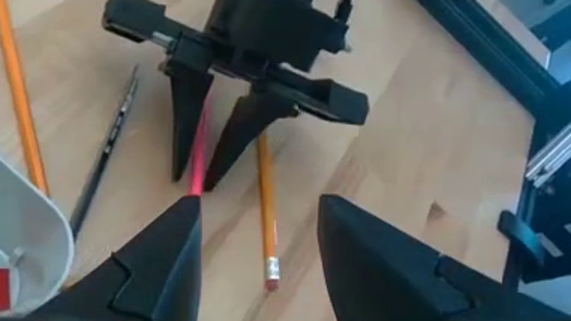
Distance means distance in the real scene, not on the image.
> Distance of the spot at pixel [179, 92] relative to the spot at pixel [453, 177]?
~12.0 in
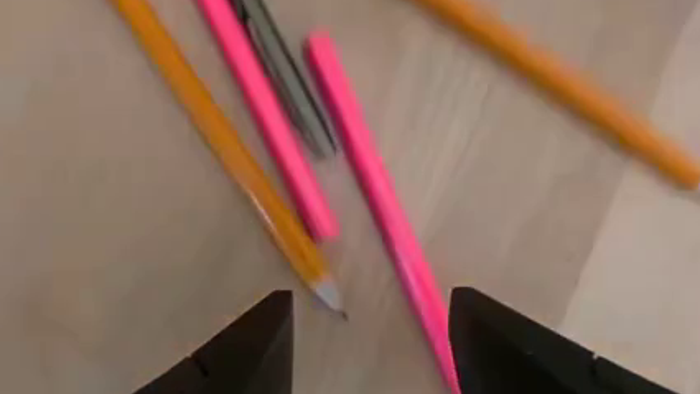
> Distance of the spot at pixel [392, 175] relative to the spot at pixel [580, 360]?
~3.4 in
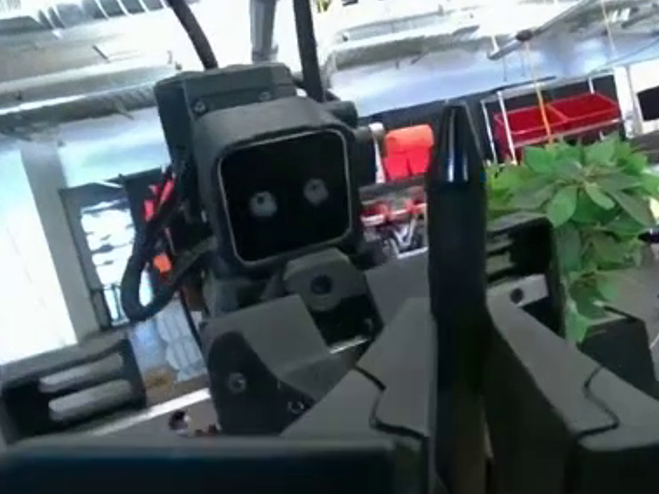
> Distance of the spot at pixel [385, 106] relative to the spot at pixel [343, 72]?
~18.6 in
